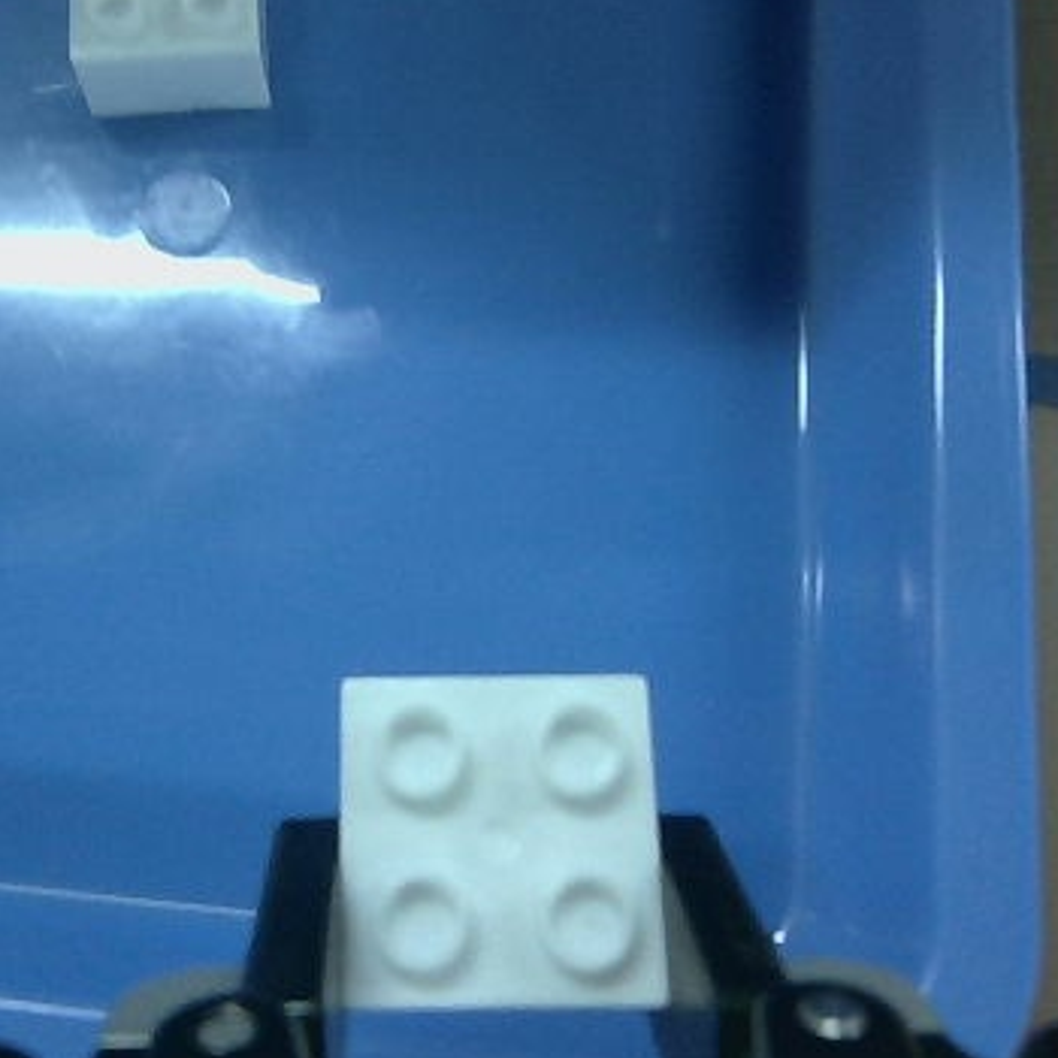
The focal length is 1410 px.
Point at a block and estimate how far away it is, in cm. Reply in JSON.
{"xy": [497, 793], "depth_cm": 14.3}
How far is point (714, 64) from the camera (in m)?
0.257
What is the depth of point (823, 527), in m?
0.225
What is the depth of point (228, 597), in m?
0.229
